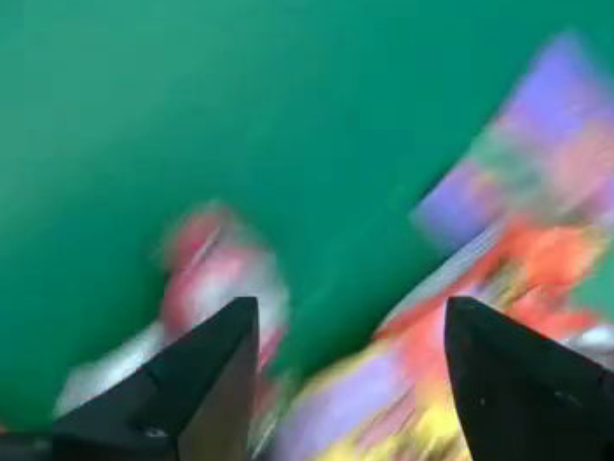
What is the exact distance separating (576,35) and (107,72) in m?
0.18

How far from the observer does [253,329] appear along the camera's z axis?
9.2 cm

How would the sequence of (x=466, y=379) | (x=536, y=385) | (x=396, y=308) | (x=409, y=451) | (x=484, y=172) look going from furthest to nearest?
(x=484, y=172)
(x=396, y=308)
(x=409, y=451)
(x=466, y=379)
(x=536, y=385)

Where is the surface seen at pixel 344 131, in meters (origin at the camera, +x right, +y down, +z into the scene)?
(0.012, -0.033, 0.189)

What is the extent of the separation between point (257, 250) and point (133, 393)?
0.11 meters

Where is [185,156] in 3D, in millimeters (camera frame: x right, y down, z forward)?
(-36, -22, 168)

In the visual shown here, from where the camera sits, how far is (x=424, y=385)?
6.53 inches

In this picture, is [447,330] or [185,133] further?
[185,133]

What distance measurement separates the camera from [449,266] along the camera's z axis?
0.626 ft

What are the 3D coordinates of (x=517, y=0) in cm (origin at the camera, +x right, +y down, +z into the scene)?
(8.0, -8.8, 21.8)

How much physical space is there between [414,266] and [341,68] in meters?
0.07

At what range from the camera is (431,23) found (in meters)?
0.20

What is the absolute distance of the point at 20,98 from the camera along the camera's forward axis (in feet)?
0.49

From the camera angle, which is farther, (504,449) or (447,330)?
(447,330)

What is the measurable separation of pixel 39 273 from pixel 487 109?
16.3 centimetres

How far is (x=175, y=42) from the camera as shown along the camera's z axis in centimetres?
16.6

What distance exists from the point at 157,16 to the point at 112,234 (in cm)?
6.6

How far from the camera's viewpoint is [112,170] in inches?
6.26

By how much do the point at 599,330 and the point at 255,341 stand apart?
6.83 inches

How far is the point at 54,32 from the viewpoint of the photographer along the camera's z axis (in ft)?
0.50

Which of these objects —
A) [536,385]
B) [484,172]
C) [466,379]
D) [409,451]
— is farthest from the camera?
[484,172]

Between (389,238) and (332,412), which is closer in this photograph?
(332,412)

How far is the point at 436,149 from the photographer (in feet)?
0.67
